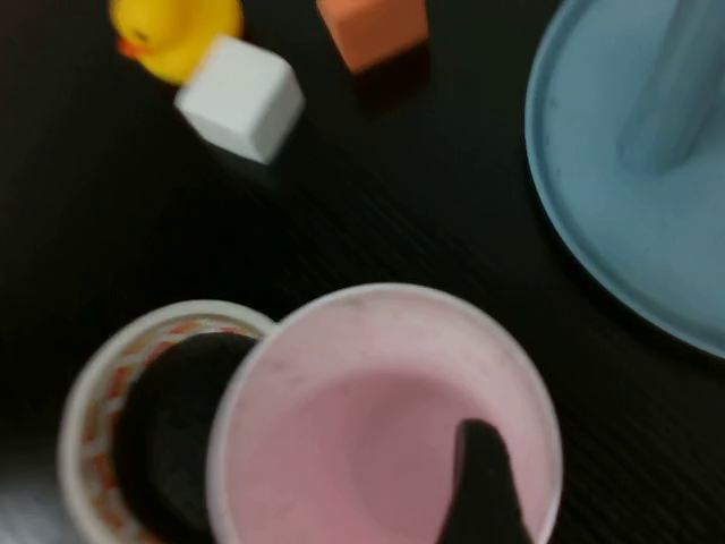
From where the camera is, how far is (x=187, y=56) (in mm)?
298

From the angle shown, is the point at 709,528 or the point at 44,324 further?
the point at 44,324

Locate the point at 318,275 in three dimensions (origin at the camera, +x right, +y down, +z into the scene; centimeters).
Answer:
(-1.3, -0.2, 26.1)

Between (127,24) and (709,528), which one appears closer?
(709,528)

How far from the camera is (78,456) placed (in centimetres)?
24.3

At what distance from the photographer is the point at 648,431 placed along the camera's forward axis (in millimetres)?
220

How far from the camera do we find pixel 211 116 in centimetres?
26.5

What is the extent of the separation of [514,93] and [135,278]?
16.8 cm

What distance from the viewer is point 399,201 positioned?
264 millimetres

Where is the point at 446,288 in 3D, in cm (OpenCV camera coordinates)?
(3.4, 0.3, 24.9)

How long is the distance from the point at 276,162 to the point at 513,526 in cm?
21.9

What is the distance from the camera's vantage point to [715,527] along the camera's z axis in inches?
8.24

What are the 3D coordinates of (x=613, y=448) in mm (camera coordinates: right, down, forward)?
(83, 54, 221)

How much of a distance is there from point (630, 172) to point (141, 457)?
0.654ft

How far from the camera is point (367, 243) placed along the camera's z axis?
26.1cm

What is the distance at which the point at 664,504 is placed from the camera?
213 mm

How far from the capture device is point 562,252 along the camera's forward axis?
244 millimetres

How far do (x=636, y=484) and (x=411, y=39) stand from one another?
18.9cm

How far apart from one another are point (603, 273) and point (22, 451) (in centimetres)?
22.1

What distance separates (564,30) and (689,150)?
0.064m
